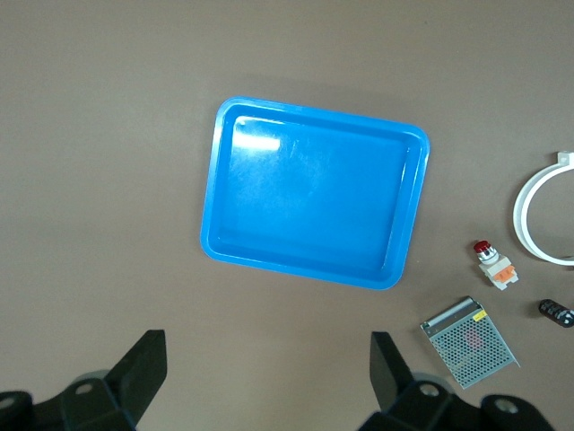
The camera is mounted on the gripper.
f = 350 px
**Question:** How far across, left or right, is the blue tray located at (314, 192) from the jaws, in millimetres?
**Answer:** Close to 50 millimetres to the right.

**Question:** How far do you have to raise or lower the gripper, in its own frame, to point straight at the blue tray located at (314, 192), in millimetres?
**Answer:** Go 70 millimetres up.

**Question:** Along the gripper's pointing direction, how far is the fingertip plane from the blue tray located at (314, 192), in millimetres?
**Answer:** It's 418 millimetres.

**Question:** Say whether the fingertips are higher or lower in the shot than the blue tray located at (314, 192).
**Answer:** The fingertips are lower in the shot.

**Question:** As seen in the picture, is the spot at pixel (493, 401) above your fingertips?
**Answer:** No.

